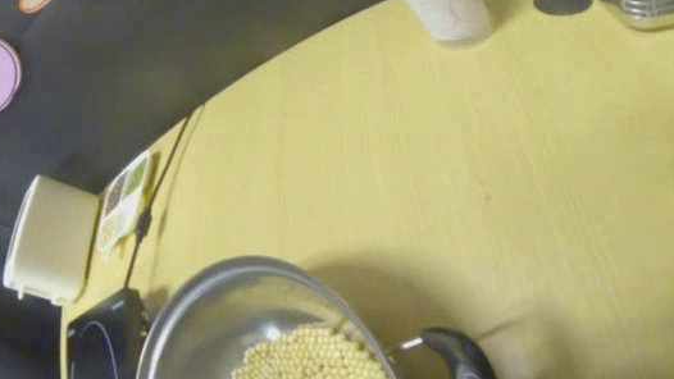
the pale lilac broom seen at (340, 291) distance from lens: Not in this picture
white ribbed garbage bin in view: No
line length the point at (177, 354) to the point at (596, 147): 36.3 centimeters
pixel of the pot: (208, 369)
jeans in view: No
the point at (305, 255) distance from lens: 33.9 centimeters
